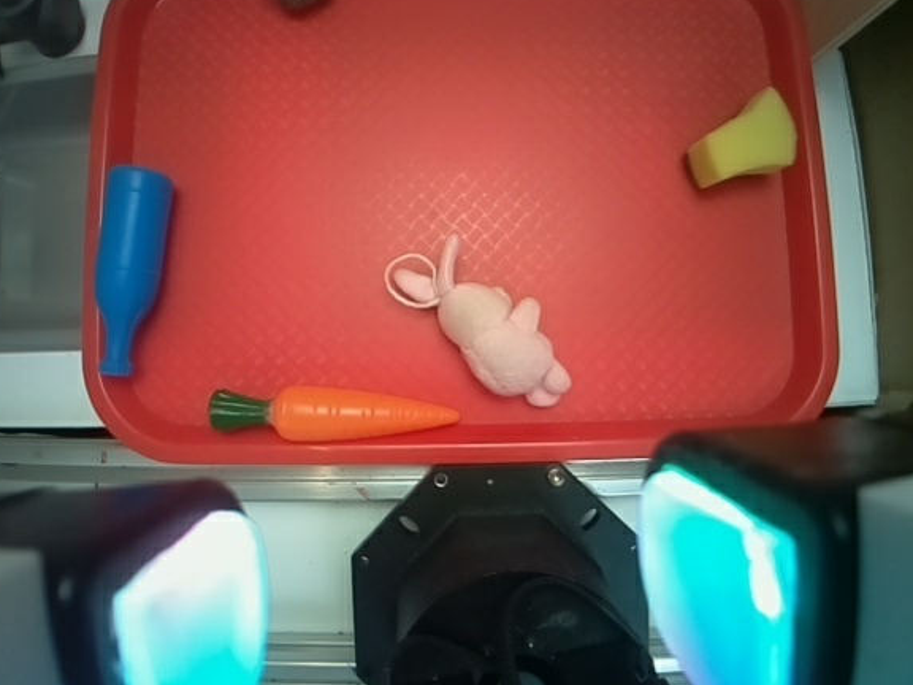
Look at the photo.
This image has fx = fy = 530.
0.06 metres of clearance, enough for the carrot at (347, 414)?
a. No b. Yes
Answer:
b
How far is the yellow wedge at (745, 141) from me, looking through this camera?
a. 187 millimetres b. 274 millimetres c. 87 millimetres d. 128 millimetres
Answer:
b
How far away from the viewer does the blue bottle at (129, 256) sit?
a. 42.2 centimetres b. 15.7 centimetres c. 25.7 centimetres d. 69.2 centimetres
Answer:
c
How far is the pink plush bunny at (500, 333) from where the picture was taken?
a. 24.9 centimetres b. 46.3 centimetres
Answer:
a
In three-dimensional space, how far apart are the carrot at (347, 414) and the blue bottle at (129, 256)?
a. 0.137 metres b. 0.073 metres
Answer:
a
